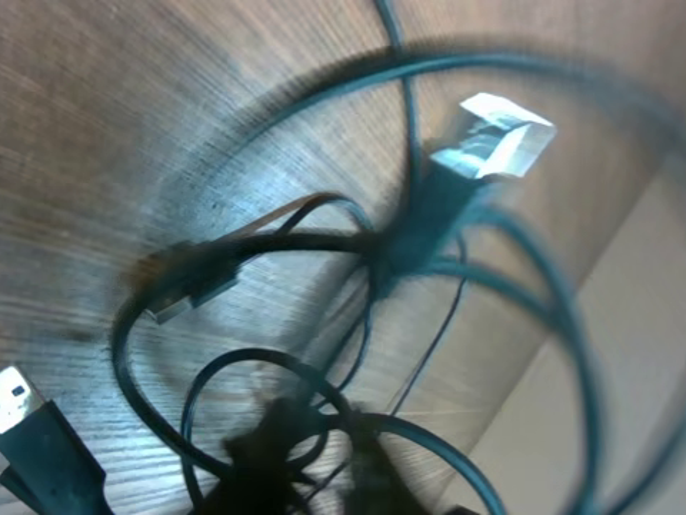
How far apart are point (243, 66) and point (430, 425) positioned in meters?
0.446

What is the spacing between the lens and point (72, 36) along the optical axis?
95 mm

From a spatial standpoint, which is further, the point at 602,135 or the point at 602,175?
the point at 602,175

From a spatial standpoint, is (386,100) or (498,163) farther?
(498,163)

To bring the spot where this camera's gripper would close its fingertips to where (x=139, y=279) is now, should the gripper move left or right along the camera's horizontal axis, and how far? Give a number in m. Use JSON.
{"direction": "left", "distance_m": 0.055}

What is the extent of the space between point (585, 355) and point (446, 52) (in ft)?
2.341

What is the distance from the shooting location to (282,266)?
18.3 centimetres

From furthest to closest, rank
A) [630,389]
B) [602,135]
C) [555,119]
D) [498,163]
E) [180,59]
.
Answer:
[630,389] → [602,135] → [555,119] → [498,163] → [180,59]

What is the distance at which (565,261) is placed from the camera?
589 millimetres

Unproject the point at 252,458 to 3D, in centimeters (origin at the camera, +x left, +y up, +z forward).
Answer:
(1.3, -3.0, 6.7)

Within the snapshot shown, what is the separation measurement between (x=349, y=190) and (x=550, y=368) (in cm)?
71.9

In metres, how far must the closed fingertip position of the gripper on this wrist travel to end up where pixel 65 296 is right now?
0.078

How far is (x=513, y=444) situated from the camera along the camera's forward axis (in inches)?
30.89

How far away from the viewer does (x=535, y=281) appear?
51.8 centimetres

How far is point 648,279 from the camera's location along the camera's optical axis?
75.3 centimetres

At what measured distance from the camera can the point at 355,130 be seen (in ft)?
0.581

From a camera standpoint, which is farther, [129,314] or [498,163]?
[498,163]

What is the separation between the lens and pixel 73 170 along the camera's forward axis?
0.353ft

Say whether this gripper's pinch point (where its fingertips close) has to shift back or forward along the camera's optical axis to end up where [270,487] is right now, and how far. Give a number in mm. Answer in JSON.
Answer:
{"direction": "back", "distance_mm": 32}

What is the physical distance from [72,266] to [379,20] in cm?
12.5

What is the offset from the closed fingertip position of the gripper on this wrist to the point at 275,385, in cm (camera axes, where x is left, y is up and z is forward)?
(2.7, -2.8, 12.8)

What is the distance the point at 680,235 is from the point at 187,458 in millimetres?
823

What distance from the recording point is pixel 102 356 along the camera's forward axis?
139 mm

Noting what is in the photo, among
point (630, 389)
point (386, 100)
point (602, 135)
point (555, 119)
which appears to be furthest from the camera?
point (630, 389)

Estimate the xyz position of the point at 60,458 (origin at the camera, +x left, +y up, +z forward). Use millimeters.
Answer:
(78, -55, 122)

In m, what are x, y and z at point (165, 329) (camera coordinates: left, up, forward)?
(0.060, -0.024, 0.153)

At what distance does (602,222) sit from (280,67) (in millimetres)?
633
